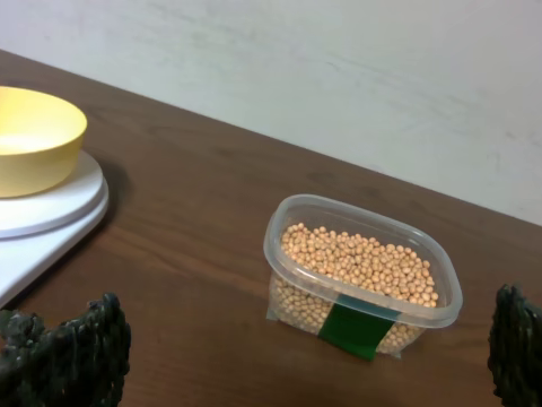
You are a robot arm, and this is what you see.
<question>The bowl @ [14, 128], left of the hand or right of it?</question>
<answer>left</answer>
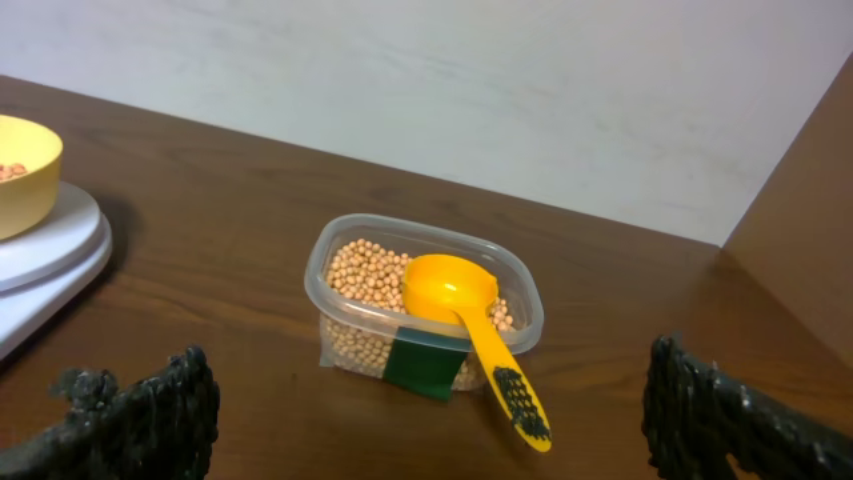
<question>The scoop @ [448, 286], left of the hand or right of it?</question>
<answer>right</answer>
